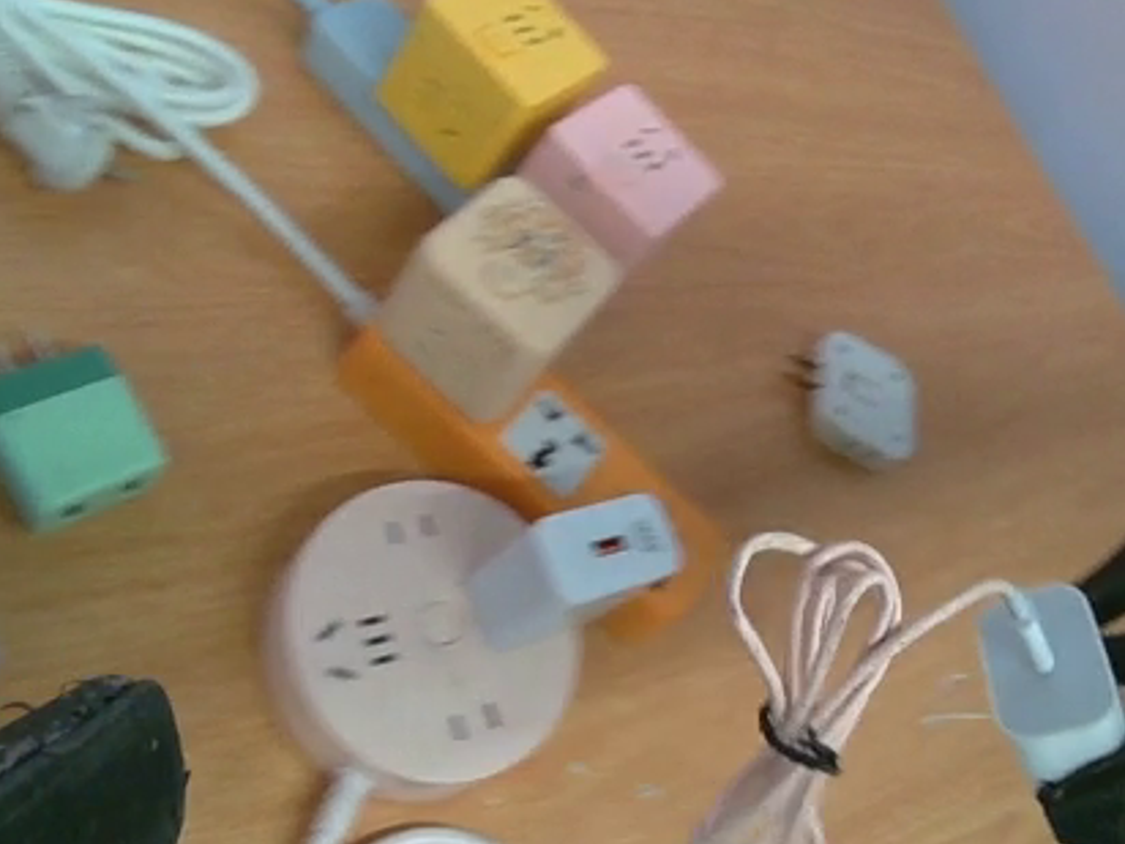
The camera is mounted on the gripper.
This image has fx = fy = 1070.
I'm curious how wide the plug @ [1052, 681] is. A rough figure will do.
3cm
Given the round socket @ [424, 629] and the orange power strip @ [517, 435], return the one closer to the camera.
the round socket
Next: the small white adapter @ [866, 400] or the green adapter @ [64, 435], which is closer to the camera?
the green adapter
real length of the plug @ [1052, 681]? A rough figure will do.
4cm
